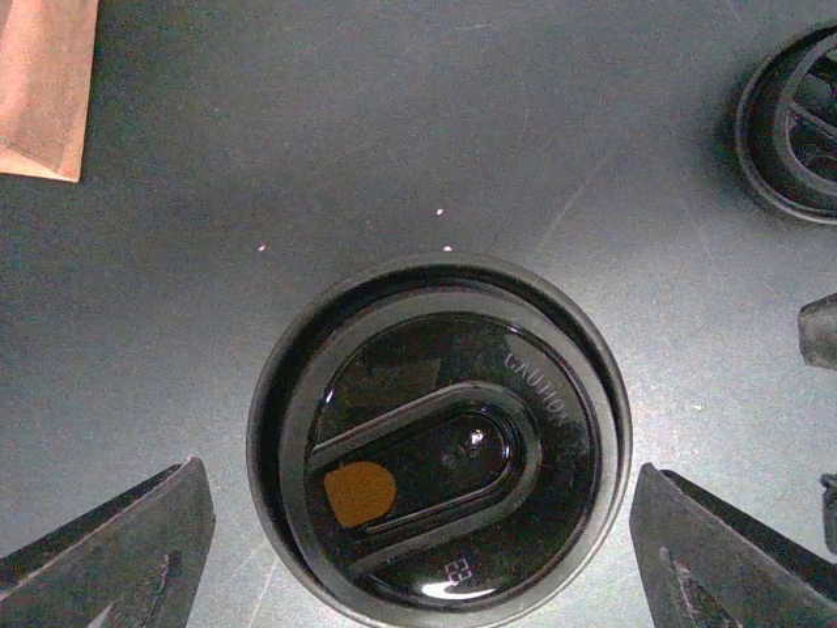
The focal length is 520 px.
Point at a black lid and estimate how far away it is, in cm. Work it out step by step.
Location: (440, 435)
Endpoints: (249, 440), (629, 440)
Apparent size = 629 − 249 = 380 px
Real size ≈ 8.5 cm
Depth = focal length × real size ÷ apparent size = 520 × 8.5 ÷ 380 = 11.6 cm
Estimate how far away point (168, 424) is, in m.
0.22
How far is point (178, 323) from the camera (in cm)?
21.9
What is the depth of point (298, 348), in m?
0.11
